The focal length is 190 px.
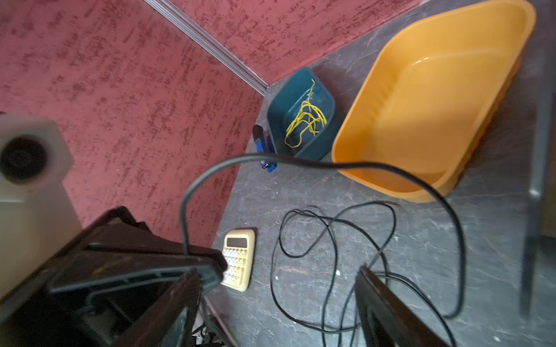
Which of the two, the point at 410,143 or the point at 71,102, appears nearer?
the point at 410,143

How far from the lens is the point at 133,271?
4.02 inches

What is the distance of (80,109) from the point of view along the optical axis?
51.1cm

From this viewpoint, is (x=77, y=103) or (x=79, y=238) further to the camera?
(x=77, y=103)

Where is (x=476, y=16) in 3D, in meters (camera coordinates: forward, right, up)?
(0.245, 0.254, 0.179)

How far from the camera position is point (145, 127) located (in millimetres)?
598

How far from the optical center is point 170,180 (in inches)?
25.27

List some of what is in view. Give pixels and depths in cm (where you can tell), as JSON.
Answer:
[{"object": "teal tray", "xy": [326, 99]}, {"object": "cream calculator", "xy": [240, 255], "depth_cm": 48.3}]

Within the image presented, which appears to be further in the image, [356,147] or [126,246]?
[356,147]

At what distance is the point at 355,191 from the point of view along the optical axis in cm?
34.3

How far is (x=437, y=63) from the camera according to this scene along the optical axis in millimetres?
310

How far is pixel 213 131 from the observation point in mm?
725

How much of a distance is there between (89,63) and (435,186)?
0.785 m

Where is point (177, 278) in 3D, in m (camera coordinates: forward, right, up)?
(0.110, -0.054, -0.058)

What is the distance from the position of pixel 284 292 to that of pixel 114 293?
33.1cm

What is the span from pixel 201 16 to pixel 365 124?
0.608 meters

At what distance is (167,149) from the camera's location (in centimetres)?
63.4

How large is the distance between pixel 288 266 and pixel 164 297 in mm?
354
